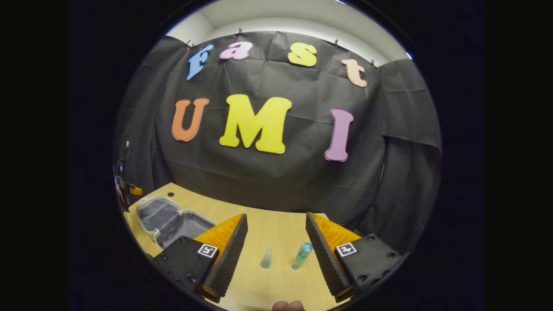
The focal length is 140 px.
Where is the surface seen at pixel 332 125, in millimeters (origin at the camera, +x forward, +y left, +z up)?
(706, -313, 265)

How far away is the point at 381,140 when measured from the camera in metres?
0.740

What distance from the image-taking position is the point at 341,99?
0.671m

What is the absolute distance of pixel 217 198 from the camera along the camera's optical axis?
828mm

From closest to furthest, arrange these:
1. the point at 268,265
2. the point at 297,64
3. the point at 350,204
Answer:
the point at 268,265, the point at 297,64, the point at 350,204

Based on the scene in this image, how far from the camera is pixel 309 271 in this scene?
37.1 cm

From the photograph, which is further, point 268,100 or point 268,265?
point 268,100

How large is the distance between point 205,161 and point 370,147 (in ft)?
3.369

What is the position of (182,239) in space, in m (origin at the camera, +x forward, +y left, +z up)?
(0.071, 0.065, -0.057)

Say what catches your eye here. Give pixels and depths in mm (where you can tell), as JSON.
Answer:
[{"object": "small clear bottle", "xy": [266, 257]}, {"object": "teal tube", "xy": [301, 255], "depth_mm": 355}, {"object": "open suitcase", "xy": [173, 220], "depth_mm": 413}]

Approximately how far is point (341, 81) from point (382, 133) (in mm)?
464

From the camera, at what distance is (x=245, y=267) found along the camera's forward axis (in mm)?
366

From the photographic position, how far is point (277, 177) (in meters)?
0.772

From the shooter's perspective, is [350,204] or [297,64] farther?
[350,204]

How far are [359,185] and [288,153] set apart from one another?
52.1 cm

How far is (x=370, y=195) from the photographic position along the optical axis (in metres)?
0.827

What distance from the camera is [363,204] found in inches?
33.07

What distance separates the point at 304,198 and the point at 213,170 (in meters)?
0.570
